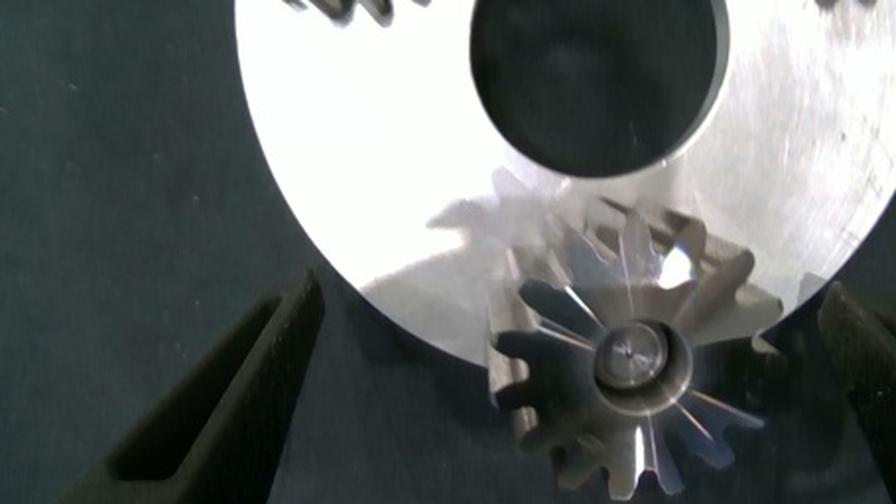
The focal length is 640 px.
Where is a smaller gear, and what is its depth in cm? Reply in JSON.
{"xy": [609, 377], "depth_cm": 11.1}
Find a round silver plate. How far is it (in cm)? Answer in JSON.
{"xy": [416, 195], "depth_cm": 12.8}
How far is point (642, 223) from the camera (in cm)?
11.7
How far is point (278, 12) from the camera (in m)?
0.117
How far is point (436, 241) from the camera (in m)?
0.129
